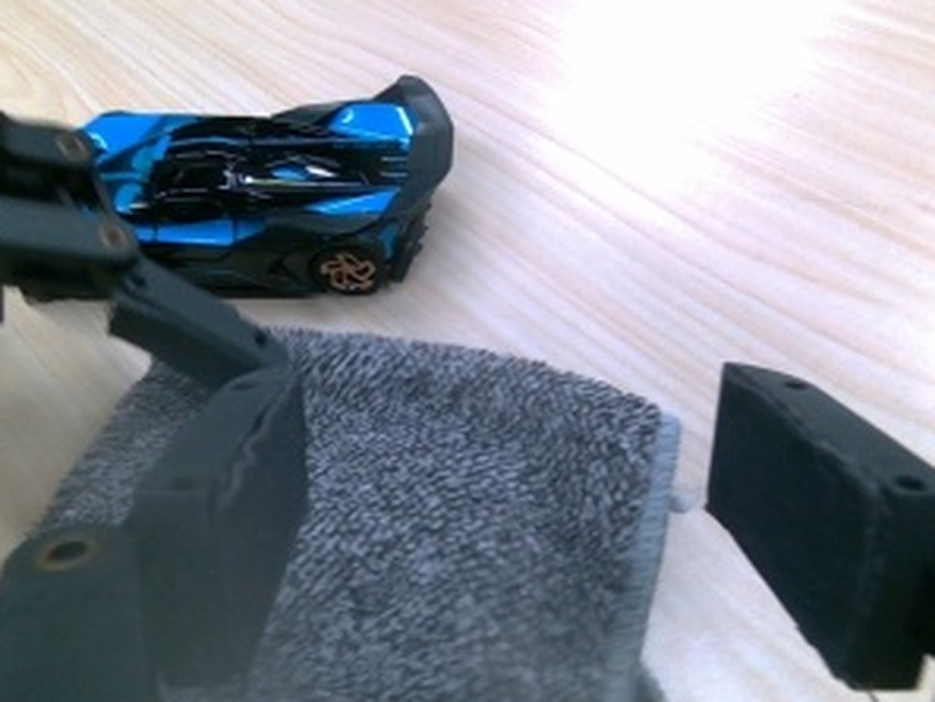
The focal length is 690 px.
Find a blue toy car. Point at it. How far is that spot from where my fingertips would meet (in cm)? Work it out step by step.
Where the fingertips would meet: pixel (503, 407), depth ≈ 11.2 cm
Blue toy car: pixel (288, 193), depth ≈ 20.3 cm
Forward = object depth − fingertip depth = 20.3 − 11.2 = 9.1 cm
Right of the fingertips ≈ -5.7 cm
Down from the fingertips ≈ -5.8 cm
Total distance = √(forward² + right² + down²) = √(9.1² + (-5.7)² + (-5.8)²) = 12.2 cm
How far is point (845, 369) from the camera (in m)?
0.192
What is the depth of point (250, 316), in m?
0.216
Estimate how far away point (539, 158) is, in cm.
24.8
